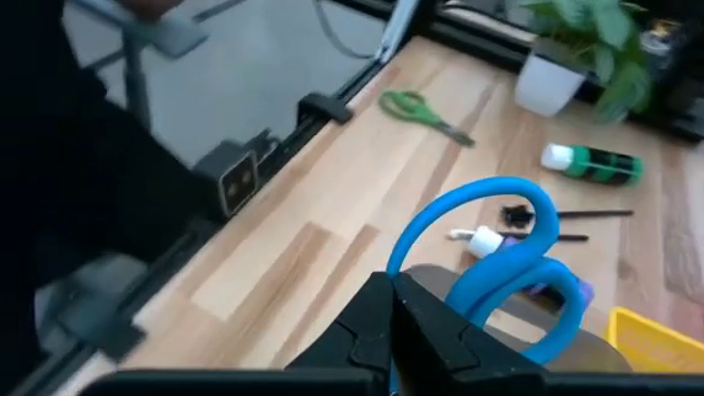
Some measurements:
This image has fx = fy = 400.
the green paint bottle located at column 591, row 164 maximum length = 0.104 meters.
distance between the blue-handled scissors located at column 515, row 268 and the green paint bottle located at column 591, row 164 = 0.374 meters.
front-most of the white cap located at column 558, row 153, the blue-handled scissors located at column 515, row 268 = The blue-handled scissors.
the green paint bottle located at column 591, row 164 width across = 0.034 meters.
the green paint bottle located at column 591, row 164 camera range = 0.422 meters.
